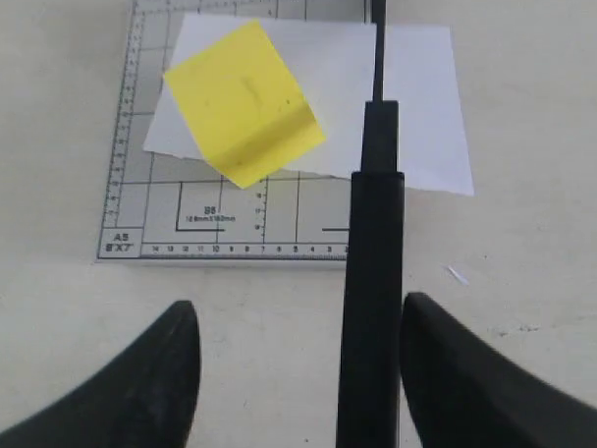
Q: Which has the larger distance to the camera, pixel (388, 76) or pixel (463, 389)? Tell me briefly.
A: pixel (388, 76)
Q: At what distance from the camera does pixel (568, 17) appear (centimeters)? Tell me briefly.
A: 32.5 cm, roughly.
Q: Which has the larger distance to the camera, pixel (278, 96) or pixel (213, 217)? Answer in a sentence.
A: My answer is pixel (213, 217).
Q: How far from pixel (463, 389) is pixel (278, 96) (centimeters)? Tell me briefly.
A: 19.4 cm or so.
